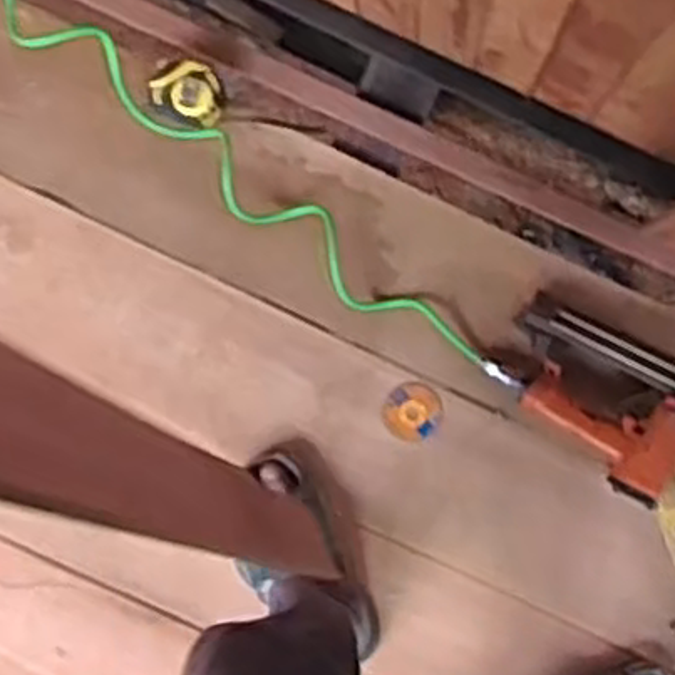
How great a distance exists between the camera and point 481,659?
4.445 feet

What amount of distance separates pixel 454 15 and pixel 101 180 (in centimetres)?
46.3

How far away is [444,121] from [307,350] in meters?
0.33

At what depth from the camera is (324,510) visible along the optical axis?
1.34m

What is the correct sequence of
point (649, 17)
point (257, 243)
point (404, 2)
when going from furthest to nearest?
1. point (257, 243)
2. point (404, 2)
3. point (649, 17)

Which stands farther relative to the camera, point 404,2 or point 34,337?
point 34,337

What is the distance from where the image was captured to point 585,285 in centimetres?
130.6

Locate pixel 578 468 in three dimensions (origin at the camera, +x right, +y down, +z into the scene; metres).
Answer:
(0.281, 0.152, 1.315)

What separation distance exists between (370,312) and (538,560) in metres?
0.36

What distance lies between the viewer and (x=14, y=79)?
1343 millimetres

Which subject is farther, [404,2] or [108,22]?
[108,22]

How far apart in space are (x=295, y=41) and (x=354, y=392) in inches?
17.27

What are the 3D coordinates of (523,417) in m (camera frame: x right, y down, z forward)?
(0.217, 0.094, 1.319)

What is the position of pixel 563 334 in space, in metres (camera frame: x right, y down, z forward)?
(0.261, -0.004, 1.308)

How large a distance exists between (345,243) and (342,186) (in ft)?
0.23

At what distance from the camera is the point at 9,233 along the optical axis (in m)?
1.36

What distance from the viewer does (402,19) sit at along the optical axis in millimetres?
1163

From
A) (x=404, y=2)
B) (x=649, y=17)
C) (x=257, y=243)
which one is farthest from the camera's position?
(x=257, y=243)

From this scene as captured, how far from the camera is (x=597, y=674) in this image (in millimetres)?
1332

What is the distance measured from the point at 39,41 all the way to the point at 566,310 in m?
0.66

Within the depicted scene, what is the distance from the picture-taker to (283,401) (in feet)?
4.42

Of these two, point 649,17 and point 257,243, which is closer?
point 649,17

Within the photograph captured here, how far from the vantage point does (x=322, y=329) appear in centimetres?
132.5
